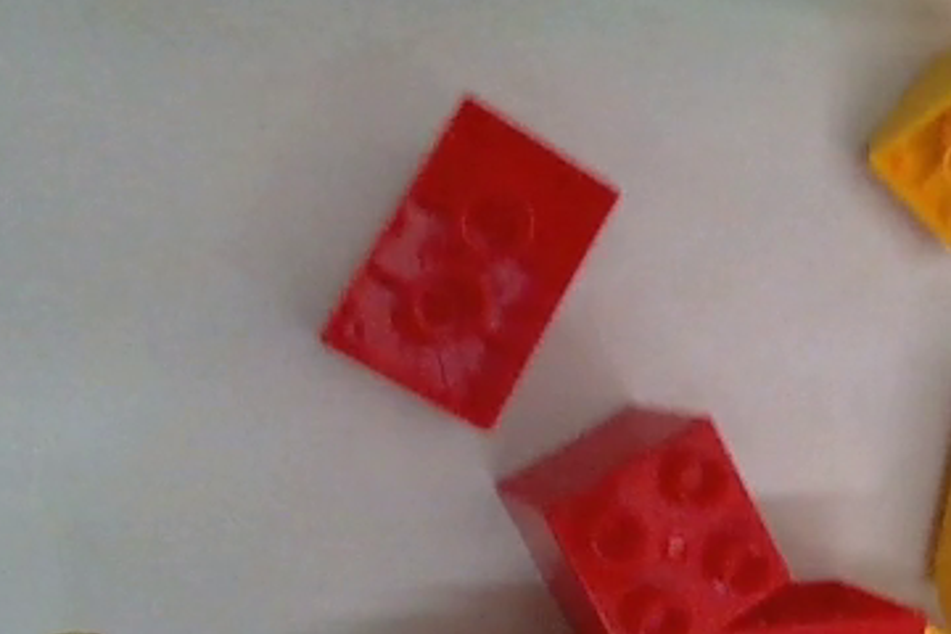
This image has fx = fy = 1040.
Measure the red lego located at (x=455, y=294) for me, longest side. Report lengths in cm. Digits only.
4.7

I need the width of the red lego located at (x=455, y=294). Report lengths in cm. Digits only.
3.1

